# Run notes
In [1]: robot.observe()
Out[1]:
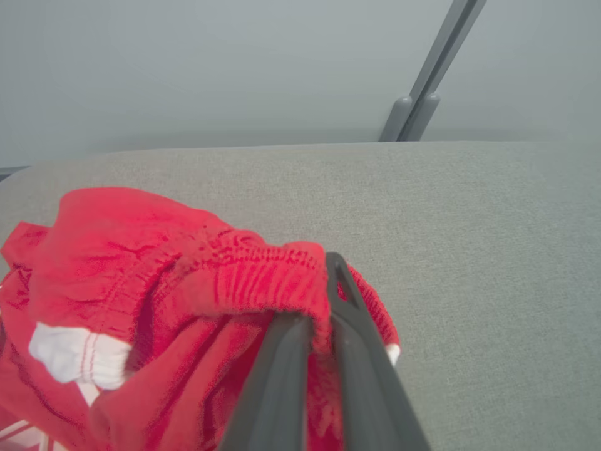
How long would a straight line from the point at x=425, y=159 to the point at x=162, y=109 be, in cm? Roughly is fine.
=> 48
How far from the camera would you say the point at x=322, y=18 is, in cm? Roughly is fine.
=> 47
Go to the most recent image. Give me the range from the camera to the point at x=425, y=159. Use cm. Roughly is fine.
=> 41
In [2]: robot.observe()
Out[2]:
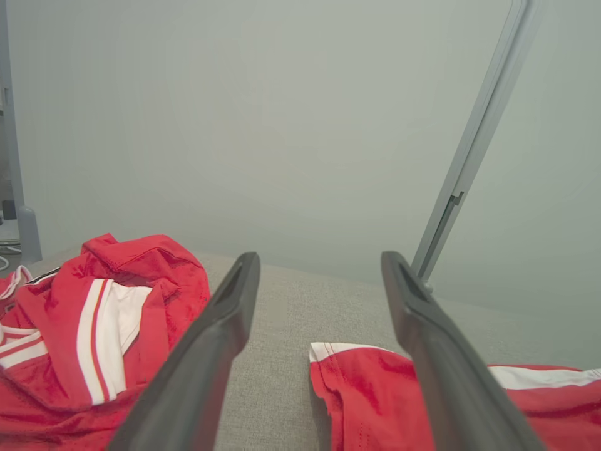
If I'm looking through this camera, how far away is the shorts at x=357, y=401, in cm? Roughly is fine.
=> 23
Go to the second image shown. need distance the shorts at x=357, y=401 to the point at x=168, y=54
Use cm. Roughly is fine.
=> 67
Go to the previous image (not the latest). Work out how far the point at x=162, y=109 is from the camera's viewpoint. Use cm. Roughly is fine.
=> 59
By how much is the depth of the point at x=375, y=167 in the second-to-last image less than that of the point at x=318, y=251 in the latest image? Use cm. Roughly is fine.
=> 37
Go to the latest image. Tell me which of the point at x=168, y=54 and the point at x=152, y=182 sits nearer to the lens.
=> point at x=168, y=54
